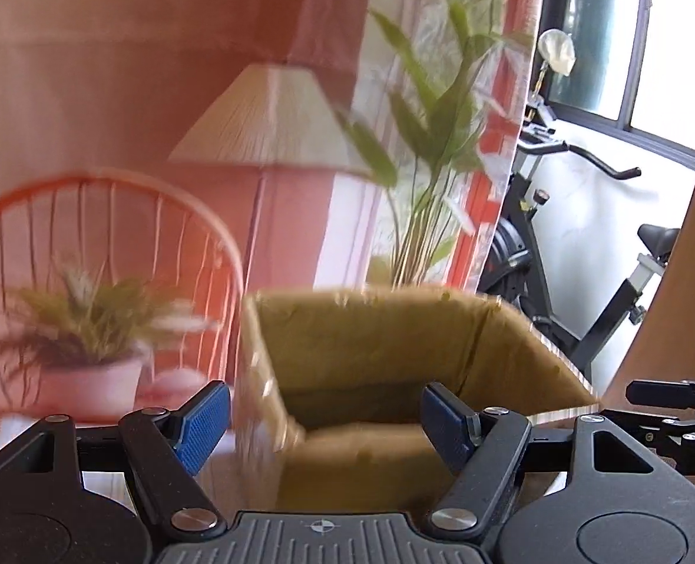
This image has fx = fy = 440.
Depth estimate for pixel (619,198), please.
About 125.0 cm from the camera.
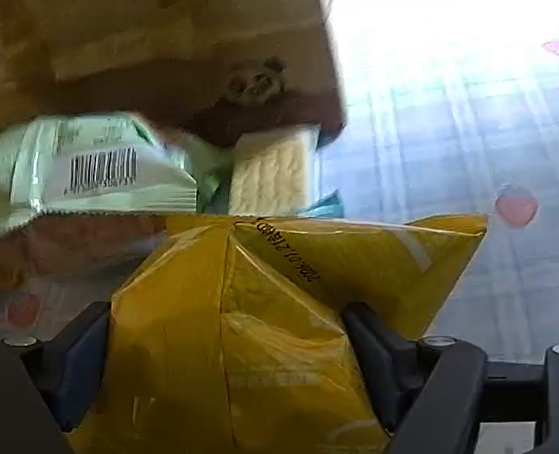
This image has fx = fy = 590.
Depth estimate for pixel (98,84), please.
About 35.2 cm from the camera.
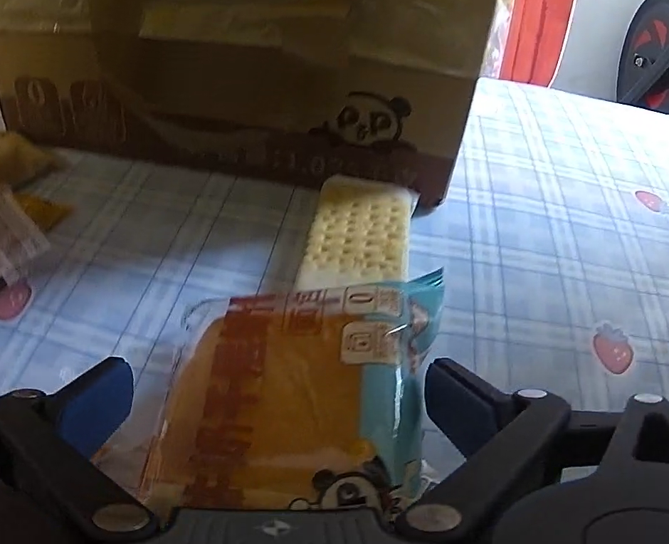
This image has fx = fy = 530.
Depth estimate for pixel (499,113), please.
About 39.8 cm from the camera.
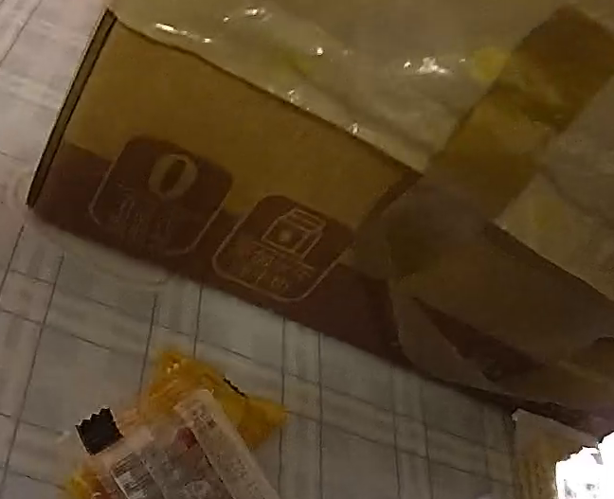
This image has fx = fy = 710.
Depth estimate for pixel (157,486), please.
About 17.2 cm from the camera.
